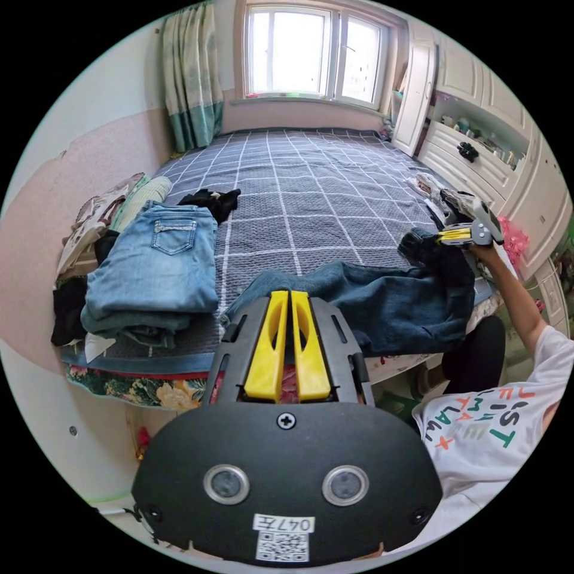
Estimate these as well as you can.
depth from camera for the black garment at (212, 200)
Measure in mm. Maybe 615mm.
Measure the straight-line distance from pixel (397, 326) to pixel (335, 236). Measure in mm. Roughly 369mm in a straight line.
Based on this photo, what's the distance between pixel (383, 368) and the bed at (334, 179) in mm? approx 969mm
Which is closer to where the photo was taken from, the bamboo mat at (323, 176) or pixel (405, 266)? I can't tell, because I don't see any bamboo mat.
